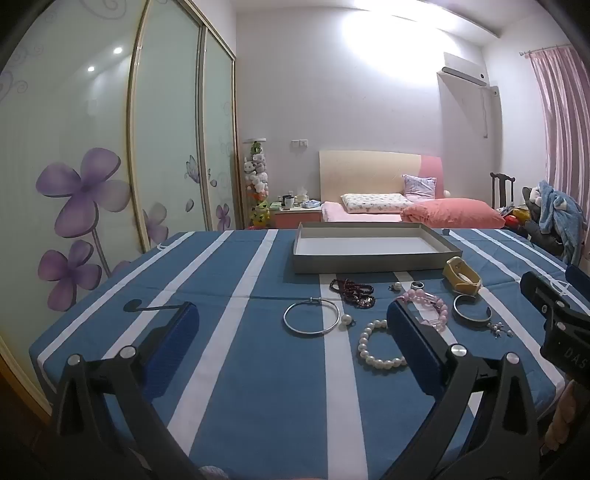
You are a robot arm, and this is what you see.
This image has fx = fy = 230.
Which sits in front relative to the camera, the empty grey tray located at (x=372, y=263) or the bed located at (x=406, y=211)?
The empty grey tray
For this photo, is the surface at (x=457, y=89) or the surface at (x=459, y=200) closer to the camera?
The surface at (x=459, y=200)
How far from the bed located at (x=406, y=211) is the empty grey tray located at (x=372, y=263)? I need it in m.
Approximately 1.47 m
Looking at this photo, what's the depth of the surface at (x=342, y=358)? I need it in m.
Approximately 0.21 m
